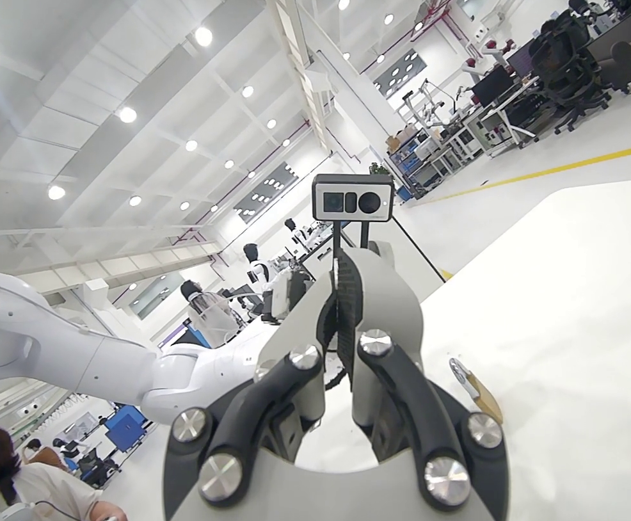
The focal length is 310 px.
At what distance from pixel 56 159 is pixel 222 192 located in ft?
10.895

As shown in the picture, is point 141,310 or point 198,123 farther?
point 141,310

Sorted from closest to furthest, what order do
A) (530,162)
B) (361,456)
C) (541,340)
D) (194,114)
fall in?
(541,340) → (361,456) → (530,162) → (194,114)

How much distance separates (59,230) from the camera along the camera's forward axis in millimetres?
4425

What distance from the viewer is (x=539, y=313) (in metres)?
0.337

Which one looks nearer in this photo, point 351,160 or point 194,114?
point 194,114

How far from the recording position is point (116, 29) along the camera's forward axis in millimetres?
2813

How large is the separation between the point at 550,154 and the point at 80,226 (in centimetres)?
651.8

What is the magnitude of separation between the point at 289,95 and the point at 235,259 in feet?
11.126

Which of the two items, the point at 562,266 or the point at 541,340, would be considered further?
the point at 562,266

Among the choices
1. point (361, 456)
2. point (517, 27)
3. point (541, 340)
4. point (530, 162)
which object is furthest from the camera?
point (517, 27)

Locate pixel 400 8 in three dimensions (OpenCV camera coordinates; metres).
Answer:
(1.688, -4.940, 5.803)

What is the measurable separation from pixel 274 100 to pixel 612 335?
6368mm

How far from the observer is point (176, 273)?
641.2cm

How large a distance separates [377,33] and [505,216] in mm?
5215

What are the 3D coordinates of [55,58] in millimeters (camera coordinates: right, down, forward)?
(-2412, -1878, 2698)

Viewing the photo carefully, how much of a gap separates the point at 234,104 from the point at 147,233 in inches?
116.98

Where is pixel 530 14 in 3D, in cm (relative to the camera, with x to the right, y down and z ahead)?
(400.2, -460.6, 527.6)

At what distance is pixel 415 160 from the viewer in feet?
20.028

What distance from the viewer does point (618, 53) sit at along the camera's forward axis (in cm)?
277.1

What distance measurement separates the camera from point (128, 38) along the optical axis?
2.954 meters

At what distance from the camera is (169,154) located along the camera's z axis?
15.852 feet

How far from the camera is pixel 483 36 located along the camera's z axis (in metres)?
5.914
